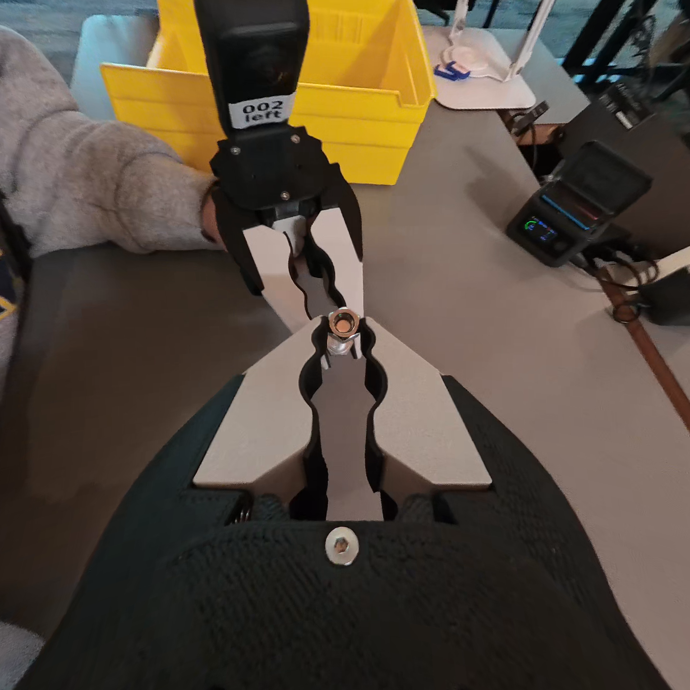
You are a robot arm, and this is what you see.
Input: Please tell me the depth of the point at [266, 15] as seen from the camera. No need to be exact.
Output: 11 cm
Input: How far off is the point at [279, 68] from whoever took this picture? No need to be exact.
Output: 14 cm
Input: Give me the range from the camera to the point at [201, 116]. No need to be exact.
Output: 27 cm
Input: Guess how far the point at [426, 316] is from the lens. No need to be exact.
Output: 29 cm
